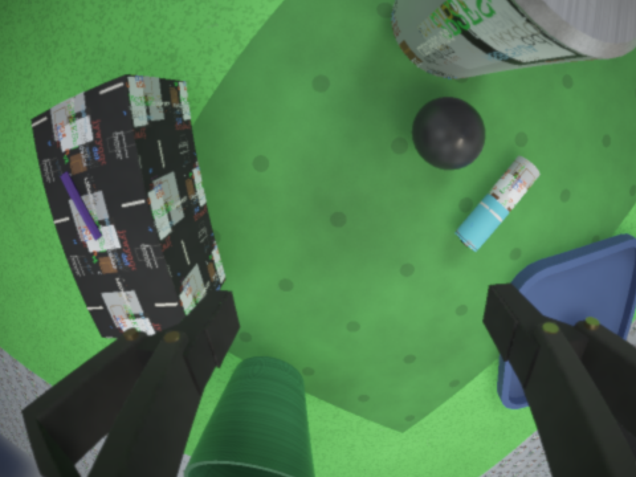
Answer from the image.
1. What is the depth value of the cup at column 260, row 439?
16.2 cm
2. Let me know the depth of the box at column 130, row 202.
13.1 cm
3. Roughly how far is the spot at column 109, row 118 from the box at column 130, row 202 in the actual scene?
3.8 cm
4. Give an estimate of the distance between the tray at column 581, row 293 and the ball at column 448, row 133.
19.8 cm
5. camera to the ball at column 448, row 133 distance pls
14.0 cm
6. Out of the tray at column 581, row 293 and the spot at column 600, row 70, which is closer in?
the spot at column 600, row 70
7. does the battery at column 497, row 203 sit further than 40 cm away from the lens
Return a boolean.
false
